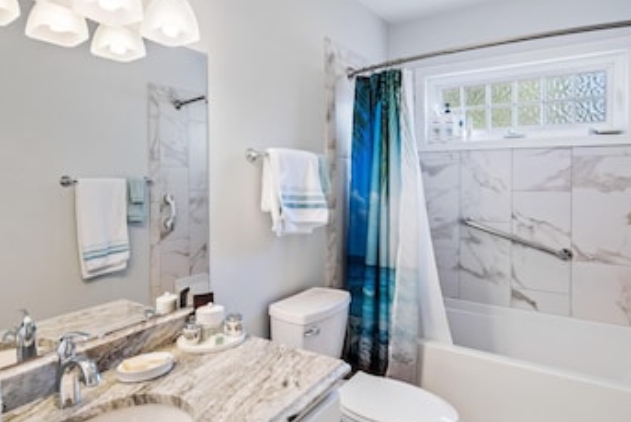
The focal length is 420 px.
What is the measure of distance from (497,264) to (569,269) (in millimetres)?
379

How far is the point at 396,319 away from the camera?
7.53ft

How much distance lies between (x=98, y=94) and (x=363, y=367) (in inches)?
77.0

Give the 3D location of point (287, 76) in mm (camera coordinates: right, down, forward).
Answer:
(-153, -671, 2001)

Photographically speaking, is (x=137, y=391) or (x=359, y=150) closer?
(x=137, y=391)

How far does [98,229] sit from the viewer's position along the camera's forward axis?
1.16 metres

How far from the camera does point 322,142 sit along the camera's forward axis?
2.34 meters

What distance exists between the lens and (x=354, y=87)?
2553 millimetres

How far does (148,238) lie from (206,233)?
0.27 m

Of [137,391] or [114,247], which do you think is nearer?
[137,391]

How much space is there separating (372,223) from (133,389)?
5.32 feet

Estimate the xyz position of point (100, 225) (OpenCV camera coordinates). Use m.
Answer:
(-0.64, 0.04, 1.16)

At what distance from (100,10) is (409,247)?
6.01 feet

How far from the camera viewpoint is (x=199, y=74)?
147 centimetres

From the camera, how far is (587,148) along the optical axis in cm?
259

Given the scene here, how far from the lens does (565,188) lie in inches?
105

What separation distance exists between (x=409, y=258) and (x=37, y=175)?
1828 mm

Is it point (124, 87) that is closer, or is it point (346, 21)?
point (124, 87)

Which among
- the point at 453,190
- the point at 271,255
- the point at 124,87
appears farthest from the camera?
the point at 453,190

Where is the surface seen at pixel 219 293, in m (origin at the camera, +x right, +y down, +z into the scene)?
(-0.40, 0.32, 1.66)

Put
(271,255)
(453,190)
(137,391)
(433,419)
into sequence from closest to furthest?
1. (137,391)
2. (433,419)
3. (271,255)
4. (453,190)

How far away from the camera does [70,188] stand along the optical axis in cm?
108

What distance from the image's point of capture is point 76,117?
1080 mm
